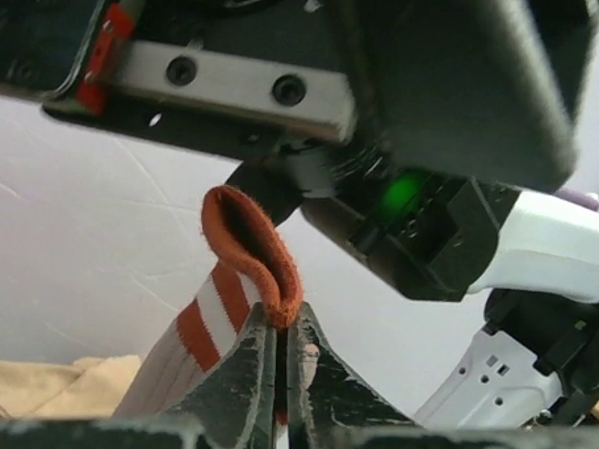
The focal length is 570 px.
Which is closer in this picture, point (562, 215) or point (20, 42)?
point (20, 42)

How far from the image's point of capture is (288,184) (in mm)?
203

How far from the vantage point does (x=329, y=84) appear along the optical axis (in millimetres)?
94

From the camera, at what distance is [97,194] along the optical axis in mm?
638

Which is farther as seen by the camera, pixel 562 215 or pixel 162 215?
pixel 162 215

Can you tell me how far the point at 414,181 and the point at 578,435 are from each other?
0.178m

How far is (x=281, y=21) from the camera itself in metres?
0.109

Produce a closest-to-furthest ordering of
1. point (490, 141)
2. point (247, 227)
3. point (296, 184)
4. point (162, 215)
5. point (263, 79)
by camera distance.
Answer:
point (490, 141) < point (263, 79) < point (247, 227) < point (296, 184) < point (162, 215)

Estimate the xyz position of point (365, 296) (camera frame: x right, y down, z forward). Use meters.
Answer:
(0.081, 0.089, 0.702)

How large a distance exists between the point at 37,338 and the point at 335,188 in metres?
0.579

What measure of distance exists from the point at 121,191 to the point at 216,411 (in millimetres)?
596

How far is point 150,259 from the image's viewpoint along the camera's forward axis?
660mm

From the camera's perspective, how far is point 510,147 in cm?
6.4

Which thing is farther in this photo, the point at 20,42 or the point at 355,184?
the point at 355,184

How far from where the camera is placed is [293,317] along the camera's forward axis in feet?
0.436

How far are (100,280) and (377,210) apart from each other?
1.721ft

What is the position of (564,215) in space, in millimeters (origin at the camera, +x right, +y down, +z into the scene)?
(144, -5, 310)

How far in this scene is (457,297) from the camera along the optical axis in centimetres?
24.0

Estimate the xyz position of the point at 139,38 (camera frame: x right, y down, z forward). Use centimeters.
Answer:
(-3.2, -3.7, 11.2)

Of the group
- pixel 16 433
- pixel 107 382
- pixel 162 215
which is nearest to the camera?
pixel 16 433

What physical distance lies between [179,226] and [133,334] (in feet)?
0.474

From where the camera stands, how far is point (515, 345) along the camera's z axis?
0.413 m

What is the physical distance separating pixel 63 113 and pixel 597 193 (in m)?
0.717
